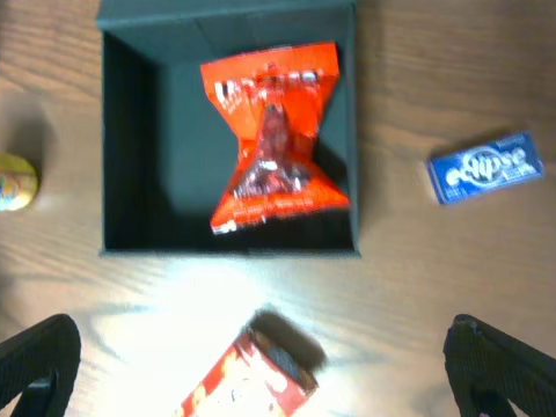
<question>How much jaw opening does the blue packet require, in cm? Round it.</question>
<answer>4 cm</answer>
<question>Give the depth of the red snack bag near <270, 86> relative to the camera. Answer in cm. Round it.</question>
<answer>30 cm</answer>
